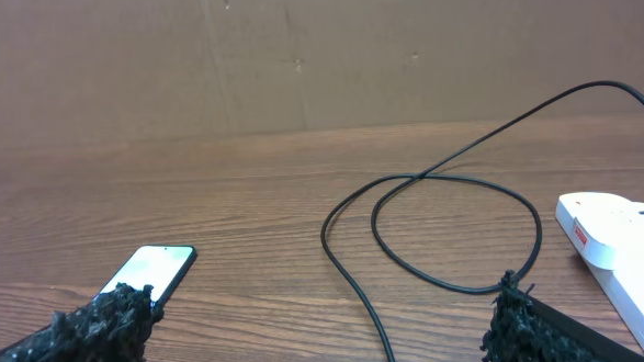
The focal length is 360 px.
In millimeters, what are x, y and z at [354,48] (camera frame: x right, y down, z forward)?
(53, -213, 568)

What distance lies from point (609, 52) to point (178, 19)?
672 mm

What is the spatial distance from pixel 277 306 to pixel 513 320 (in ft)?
0.864

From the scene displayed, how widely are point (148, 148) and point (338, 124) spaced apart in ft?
1.218

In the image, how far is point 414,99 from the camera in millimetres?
593

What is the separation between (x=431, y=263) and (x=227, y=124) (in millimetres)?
487

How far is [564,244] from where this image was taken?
332 mm

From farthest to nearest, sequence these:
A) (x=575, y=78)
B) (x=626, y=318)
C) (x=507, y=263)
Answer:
(x=575, y=78)
(x=507, y=263)
(x=626, y=318)

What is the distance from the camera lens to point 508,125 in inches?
20.50

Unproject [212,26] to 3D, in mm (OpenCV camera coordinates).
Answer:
(-184, -259, 592)

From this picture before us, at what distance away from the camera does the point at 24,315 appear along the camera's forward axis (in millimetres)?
357

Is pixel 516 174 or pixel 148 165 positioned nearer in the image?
pixel 516 174

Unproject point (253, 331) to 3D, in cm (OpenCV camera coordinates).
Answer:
(-5.7, 12.8, 30.3)

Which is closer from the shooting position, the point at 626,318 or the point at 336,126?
the point at 626,318

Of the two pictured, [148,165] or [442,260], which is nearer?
[442,260]

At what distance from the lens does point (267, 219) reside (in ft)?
1.425

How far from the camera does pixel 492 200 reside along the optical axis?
40.3 cm

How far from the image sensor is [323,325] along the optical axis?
0.977ft

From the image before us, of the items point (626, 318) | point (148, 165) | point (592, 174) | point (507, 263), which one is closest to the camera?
point (626, 318)

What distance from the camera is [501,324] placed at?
9.2 cm

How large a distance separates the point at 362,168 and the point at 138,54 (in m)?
0.466

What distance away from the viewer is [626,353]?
0.200 ft

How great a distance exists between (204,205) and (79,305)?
17.8cm
